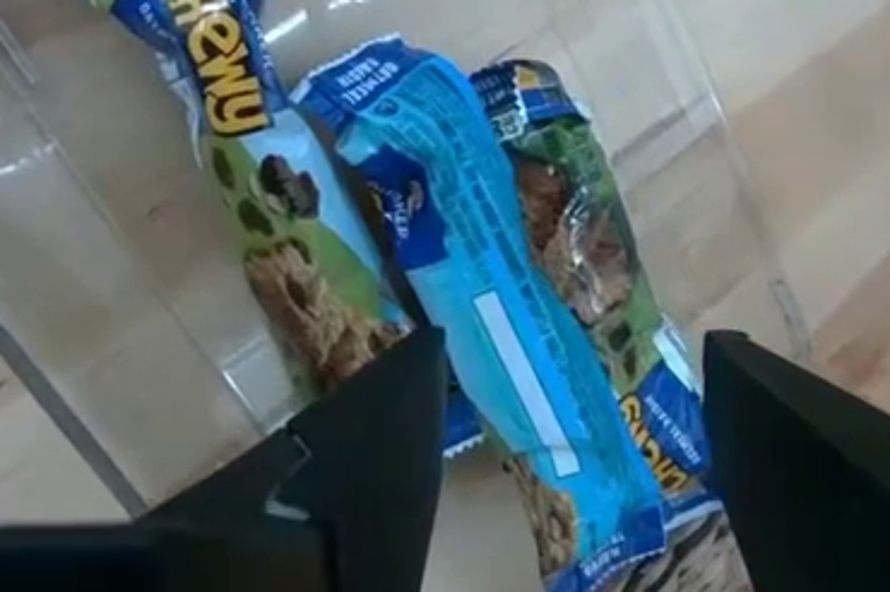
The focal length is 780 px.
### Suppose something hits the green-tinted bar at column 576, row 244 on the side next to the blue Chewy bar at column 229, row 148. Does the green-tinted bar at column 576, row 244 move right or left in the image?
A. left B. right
B

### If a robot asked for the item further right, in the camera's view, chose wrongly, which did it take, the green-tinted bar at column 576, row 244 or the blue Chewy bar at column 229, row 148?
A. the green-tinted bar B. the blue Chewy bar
B

